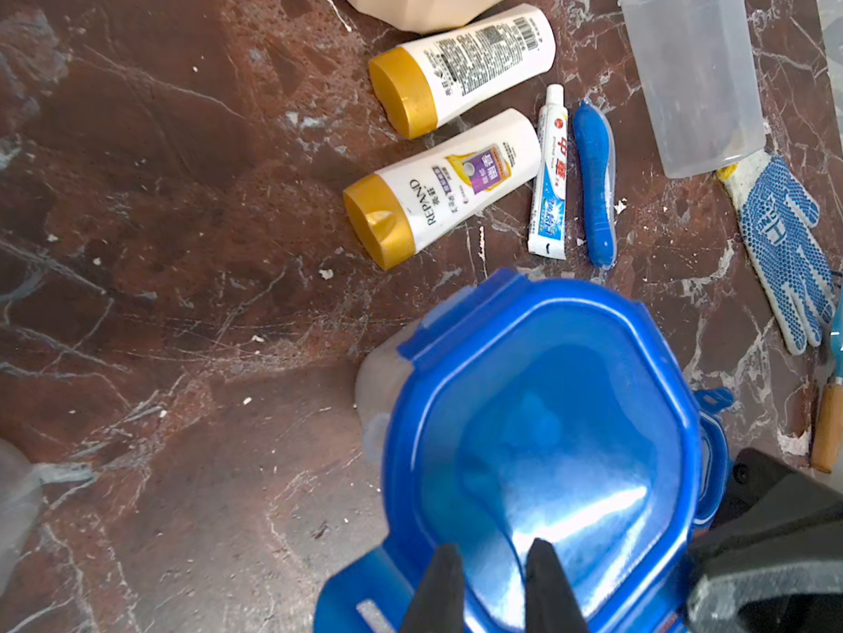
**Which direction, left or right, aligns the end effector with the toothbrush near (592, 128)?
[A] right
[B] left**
[A] right

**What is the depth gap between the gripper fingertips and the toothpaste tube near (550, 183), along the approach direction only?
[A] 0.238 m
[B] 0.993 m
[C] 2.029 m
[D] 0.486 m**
[A] 0.238 m

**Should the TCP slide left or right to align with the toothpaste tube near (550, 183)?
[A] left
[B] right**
[B] right

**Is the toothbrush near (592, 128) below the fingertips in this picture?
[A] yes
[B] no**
[B] no

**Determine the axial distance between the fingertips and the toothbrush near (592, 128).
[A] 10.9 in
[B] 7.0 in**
[A] 10.9 in

